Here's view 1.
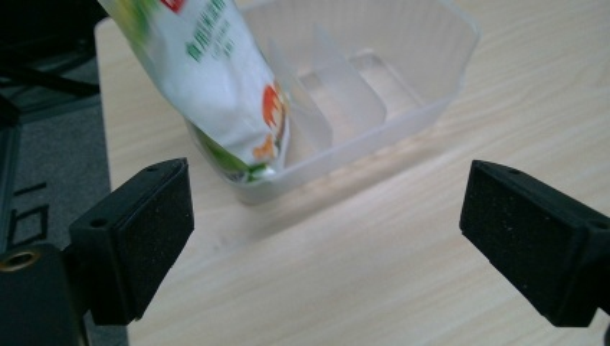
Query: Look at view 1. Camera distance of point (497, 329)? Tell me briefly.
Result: About 0.222 m from the camera.
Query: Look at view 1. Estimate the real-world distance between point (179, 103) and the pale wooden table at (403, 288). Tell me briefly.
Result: About 0.204 m apart.
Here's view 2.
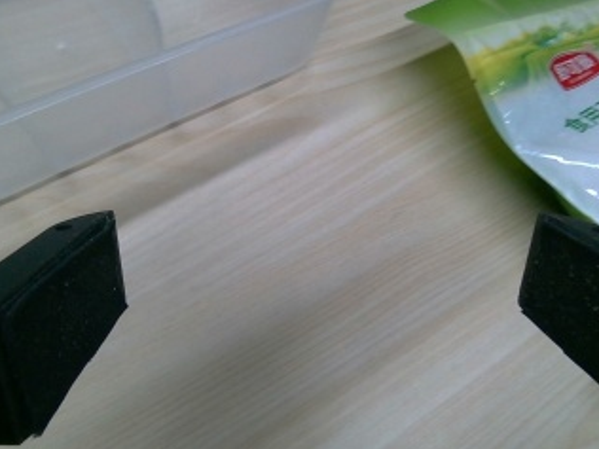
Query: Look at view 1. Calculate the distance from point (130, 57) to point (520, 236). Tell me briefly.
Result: About 0.438 m apart.
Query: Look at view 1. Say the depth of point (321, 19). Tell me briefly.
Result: Approximately 0.313 m.
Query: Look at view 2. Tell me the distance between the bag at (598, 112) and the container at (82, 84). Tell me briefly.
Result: Best guess: 0.221 m.
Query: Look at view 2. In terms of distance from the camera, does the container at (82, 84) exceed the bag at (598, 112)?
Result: No.
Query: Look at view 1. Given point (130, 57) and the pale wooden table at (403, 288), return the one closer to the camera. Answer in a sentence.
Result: The pale wooden table at (403, 288) is nearer.
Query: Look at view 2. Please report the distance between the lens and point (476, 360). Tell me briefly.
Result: 0.169 m.
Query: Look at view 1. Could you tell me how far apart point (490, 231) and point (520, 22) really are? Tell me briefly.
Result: Around 0.433 m.
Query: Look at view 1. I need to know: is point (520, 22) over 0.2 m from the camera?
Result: Yes.
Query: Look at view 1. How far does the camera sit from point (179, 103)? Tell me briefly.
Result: Depth: 0.181 m.
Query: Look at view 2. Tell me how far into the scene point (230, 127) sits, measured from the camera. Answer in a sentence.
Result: It's 0.190 m away.
